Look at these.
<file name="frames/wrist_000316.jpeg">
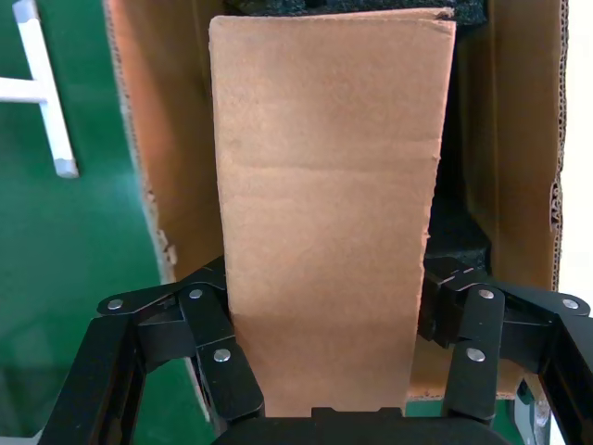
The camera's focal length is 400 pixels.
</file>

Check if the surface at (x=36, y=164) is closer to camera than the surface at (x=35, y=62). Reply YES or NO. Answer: NO
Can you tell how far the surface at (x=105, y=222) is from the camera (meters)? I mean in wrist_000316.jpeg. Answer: I'd estimate 1.50 m.
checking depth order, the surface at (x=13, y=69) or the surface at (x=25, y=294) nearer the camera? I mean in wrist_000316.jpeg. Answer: The surface at (x=13, y=69) is in front.
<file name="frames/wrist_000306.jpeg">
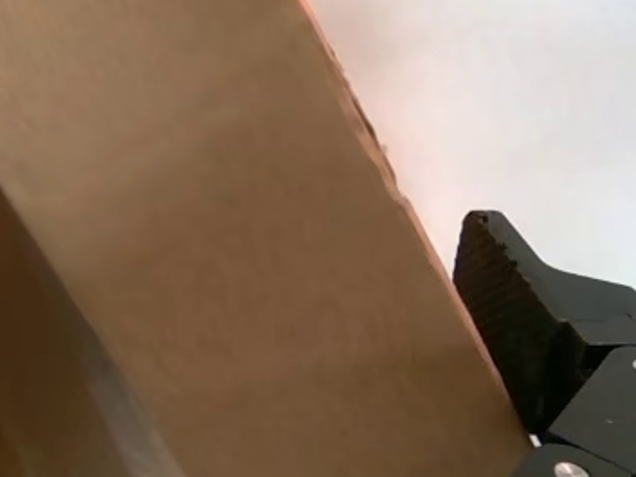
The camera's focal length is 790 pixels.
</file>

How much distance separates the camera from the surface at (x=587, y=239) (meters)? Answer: Maybe 0.40 m.
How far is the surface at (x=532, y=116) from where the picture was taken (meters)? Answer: About 0.37 m from the camera.
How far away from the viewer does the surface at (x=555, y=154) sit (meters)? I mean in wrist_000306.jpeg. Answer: The depth is 0.38 m.
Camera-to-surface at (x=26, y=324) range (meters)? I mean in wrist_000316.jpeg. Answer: It's roughly 1.76 m from the lens.
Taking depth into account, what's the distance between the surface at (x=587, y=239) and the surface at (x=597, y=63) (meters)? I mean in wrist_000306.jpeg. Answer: The distance is about 0.08 m.
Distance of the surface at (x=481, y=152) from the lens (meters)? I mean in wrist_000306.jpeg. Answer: Maybe 0.37 m.
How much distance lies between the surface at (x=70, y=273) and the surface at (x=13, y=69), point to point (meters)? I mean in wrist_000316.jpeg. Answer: I get 0.83 m.
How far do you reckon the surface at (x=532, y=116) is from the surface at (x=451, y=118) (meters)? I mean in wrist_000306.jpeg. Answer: Looks like 0.03 m.
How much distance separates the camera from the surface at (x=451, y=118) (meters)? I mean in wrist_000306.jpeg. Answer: The camera is 0.37 m from the surface at (x=451, y=118).
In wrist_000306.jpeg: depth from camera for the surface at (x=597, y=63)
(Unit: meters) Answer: I'd say 0.36 m.
